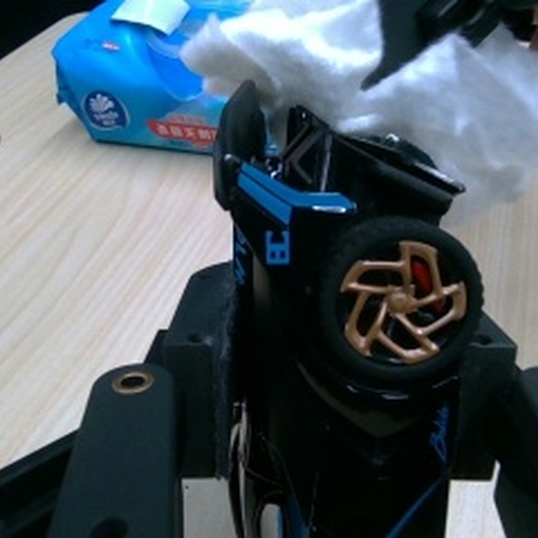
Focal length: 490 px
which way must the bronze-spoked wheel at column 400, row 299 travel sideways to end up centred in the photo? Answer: Left.
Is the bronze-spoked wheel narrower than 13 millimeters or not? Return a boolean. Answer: False
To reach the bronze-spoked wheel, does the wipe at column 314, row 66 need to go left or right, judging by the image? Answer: Right.
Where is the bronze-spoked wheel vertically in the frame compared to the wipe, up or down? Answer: Down.
